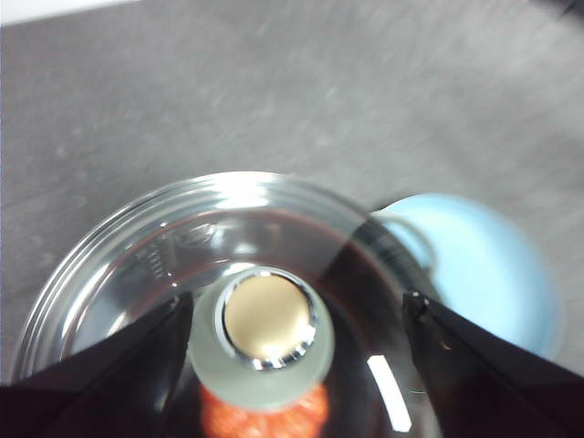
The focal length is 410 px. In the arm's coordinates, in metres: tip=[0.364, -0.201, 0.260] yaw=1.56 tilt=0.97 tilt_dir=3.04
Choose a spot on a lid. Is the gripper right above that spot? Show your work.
Lid: pixel (173, 256)
Spot straight below the gripper: (282, 356)
Error right in the image ≈ -0.067 m
Error up in the image ≈ 0.081 m
Image right, in the arm's axes = (cos(yaw), sin(yaw)) = (cos(1.56), sin(1.56)) = (0.011, 1.000)
Image up, in the arm's axes = (-sin(yaw), cos(yaw)) = (-1.000, 0.011)
Move = error right · image right + error up · image up = -0.067 · (0.011, 1.000) + 0.081 · (-1.000, 0.011) = (-0.082, -0.066) m
Goal = tip + move = (0.364, -0.201) + (-0.082, -0.066) = (0.282, -0.267) m
Length of the move = √((-0.082)² + (-0.066)²) = 0.105 m
Lined up (within 0.02 m)? 0.105 ≥ 0.02, so no
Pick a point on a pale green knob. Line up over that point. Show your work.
Pale green knob: pixel (264, 333)
Spot straight below the gripper: (282, 356)
Error right in the image ≈ -0.008 m
Error up in the image ≈ 0.010 m
Image right, in the arm's axes = (cos(yaw), sin(yaw)) = (cos(1.56), sin(1.56)) = (0.011, 1.000)
Image up, in the arm's axes = (-sin(yaw), cos(yaw)) = (-1.000, 0.011)
Move = error right · image right + error up · image up = -0.008 · (0.011, 1.000) + 0.010 · (-1.000, 0.011) = (-0.010, -0.008) m
Goal = tip + move = (0.364, -0.201) + (-0.010, -0.008) = (0.354, -0.209) m
Length of the move = √((-0.010)² + (-0.008)²) = 0.013 m
Already lined up (within 0.02 m)? 0.013 < 0.02, so yes
